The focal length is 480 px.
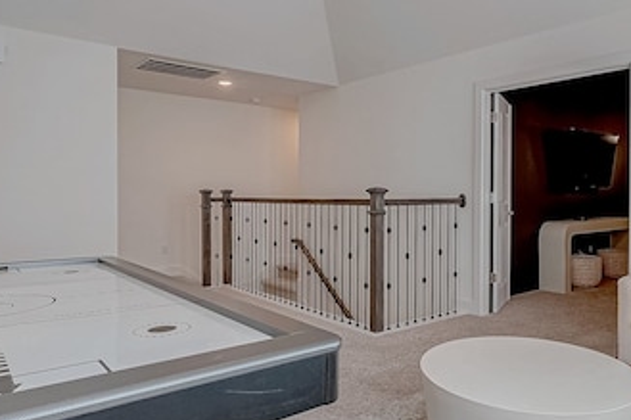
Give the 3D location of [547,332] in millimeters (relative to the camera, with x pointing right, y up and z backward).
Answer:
(1778, -929, -3516)

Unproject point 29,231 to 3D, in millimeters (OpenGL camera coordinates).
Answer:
(-2040, -143, -3793)

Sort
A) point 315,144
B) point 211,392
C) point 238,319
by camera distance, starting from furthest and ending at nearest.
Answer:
point 315,144
point 238,319
point 211,392

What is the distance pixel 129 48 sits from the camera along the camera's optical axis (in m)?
4.09

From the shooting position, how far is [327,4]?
4327 mm

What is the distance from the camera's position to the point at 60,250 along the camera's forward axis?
154 inches

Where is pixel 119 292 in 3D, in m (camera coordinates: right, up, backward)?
(-0.62, -0.26, -1.65)

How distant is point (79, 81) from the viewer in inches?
156

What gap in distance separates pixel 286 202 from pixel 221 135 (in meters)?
2.06

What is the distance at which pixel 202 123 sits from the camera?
6282 millimetres

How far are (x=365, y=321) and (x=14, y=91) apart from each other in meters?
3.43

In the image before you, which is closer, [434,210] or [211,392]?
[211,392]

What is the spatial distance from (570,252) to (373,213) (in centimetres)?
264

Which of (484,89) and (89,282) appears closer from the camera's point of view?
(89,282)

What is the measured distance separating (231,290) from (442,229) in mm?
2429

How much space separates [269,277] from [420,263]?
186 cm

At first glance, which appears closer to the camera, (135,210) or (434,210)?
(434,210)

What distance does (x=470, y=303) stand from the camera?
4.14 meters

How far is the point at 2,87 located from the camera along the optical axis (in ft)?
12.1

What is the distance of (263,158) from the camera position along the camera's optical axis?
676cm

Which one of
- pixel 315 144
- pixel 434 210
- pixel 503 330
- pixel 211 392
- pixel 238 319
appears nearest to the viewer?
pixel 211 392

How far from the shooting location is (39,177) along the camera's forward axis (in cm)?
382

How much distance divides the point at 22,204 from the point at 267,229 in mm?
2379
